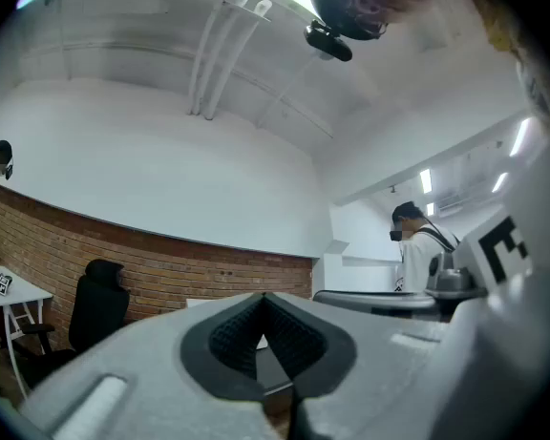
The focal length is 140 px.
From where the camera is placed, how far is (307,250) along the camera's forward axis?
1624 mm

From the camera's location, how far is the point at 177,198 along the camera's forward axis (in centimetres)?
98.0

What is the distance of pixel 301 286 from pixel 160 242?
151.4 cm

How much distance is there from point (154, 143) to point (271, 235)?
1.400 metres

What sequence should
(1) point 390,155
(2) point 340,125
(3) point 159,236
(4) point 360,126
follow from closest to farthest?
(3) point 159,236, (1) point 390,155, (4) point 360,126, (2) point 340,125

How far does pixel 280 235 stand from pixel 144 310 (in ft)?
4.469

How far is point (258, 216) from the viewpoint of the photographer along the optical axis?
1.368 m

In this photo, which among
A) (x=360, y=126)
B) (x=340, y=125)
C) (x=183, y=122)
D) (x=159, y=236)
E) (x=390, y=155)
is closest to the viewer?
(x=159, y=236)

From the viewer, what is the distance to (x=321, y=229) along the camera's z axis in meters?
1.771

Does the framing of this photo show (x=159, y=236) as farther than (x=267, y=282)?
No

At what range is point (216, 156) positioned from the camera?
50.40 inches

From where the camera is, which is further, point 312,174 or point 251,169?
point 312,174

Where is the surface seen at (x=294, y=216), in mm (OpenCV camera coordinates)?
(225, -45, 1646)

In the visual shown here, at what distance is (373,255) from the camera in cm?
260.6

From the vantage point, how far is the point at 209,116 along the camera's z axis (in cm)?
130.9

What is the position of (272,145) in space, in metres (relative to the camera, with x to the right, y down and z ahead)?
(-0.022, -0.992, 1.799)

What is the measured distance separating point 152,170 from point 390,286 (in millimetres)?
5393

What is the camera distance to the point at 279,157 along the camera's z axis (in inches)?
70.67

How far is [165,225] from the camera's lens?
2.901 ft

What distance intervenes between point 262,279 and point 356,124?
7.623 feet

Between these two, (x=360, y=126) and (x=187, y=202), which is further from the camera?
(x=360, y=126)

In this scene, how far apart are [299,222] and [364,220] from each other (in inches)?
73.49

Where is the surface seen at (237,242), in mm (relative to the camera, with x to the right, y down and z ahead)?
(-318, 194, 1176)
